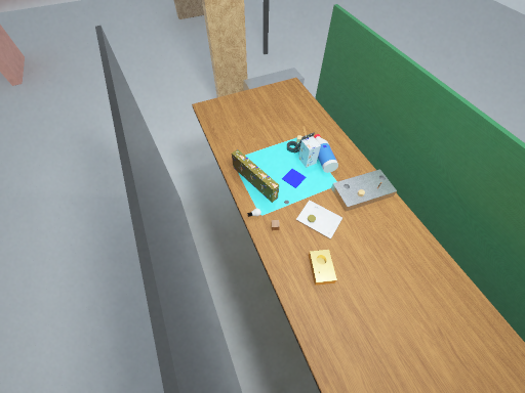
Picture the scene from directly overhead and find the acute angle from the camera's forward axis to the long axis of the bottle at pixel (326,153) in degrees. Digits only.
13
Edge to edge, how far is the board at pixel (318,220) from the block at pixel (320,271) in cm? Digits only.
5.3
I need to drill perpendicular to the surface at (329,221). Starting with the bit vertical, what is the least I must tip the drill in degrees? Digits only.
0
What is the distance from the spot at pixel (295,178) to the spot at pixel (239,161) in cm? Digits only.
24.4
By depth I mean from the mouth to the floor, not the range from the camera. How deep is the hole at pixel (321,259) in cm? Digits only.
2.5
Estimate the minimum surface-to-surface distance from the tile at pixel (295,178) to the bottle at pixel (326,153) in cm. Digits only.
7.6
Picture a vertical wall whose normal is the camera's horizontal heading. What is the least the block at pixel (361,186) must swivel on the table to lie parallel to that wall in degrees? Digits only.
19
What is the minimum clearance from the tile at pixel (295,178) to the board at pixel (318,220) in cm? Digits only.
7.7
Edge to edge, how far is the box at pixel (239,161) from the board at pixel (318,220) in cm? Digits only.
10.8
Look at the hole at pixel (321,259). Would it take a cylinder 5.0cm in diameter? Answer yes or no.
no
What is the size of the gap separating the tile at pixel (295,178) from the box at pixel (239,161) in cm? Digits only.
7.7
